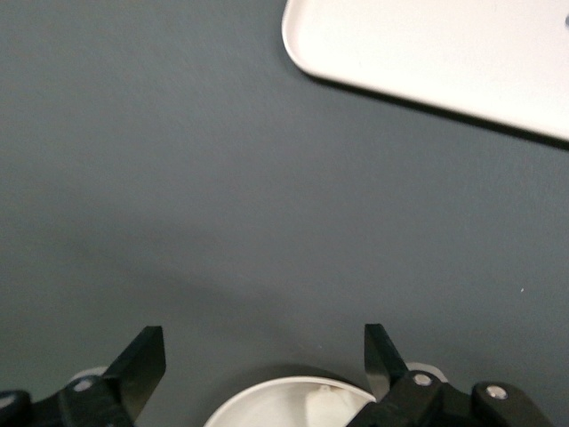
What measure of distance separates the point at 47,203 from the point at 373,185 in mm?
288

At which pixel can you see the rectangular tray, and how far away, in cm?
[444, 52], 24.5 cm

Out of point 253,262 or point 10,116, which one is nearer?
point 253,262

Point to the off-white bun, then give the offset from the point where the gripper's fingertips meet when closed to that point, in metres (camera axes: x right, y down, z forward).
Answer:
(338, 412), offset (0.050, 0.091, 0.104)

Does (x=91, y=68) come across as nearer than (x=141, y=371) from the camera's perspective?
No

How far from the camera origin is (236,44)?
0.894ft

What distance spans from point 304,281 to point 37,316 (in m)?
0.25

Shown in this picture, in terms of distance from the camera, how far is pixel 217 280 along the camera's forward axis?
0.939 ft

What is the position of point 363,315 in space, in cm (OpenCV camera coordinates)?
(5.9, 7.6, 26.7)

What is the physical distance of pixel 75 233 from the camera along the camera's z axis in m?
0.31

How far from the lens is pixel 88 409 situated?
0.301ft

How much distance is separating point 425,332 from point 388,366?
0.17 m

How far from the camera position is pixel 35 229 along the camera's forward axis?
314 mm

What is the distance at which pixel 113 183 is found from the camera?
29.8 cm

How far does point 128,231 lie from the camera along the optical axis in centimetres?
29.8

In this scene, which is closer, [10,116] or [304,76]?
[304,76]

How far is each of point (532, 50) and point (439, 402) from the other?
0.25 m

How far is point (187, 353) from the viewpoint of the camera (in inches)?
11.60

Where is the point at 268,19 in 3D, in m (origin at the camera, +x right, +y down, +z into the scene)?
(-0.014, -0.155, 0.267)
